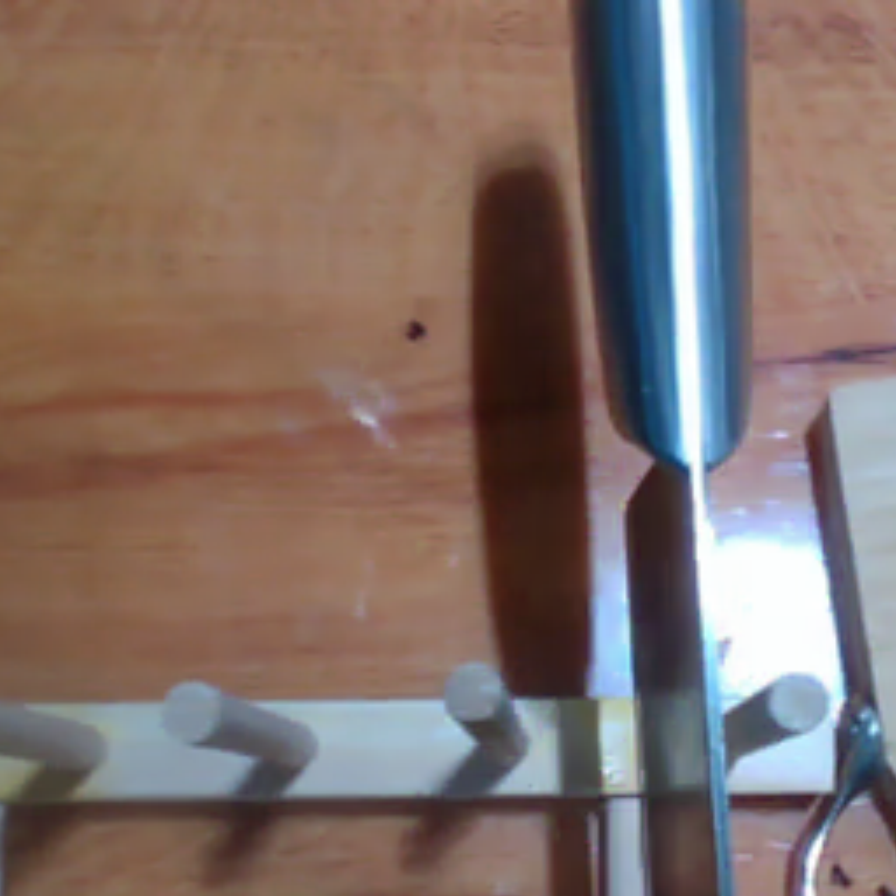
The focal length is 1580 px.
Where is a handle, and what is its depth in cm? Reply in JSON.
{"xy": [701, 267], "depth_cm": 19.4}
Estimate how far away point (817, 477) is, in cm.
33.2
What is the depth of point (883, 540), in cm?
31.6
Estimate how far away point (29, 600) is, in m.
0.343
